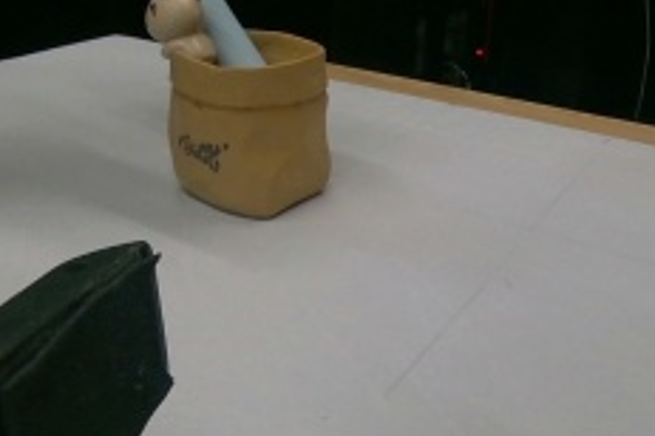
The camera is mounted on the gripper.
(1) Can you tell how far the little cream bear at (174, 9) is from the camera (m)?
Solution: Its depth is about 0.28 m.
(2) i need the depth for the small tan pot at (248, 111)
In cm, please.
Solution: Roughly 28 cm.
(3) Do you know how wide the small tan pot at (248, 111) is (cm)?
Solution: It measures about 8 cm.
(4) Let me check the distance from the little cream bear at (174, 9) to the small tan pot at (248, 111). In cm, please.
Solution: About 6 cm.
